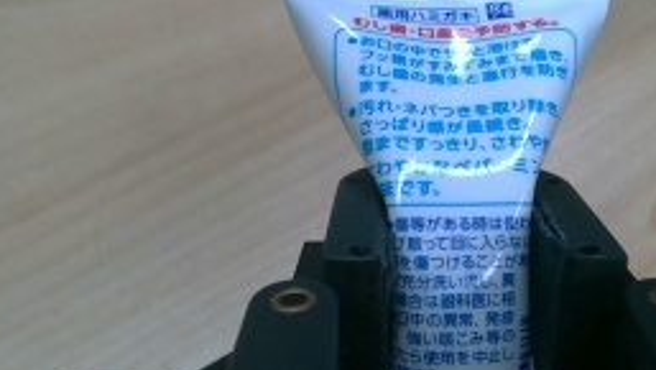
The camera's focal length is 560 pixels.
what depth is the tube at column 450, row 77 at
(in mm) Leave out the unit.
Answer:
90
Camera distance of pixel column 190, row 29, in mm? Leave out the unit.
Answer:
247
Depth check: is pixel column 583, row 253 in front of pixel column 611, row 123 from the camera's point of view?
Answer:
yep
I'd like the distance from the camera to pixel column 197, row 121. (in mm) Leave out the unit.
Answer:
227
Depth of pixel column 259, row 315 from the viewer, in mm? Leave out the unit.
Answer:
70
